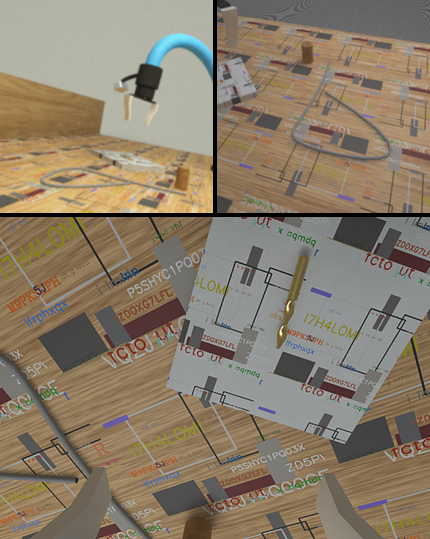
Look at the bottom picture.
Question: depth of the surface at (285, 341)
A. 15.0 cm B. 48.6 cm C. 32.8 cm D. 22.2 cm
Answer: D. 22.2 cm

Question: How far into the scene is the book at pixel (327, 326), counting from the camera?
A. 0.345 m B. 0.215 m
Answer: B. 0.215 m

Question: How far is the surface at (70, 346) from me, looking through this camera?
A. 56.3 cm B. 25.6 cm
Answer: B. 25.6 cm

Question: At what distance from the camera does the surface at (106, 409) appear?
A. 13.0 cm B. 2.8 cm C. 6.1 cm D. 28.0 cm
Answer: D. 28.0 cm

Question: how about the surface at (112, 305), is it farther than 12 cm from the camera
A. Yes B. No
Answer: A. Yes

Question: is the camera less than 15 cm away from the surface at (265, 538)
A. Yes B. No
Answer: B. No

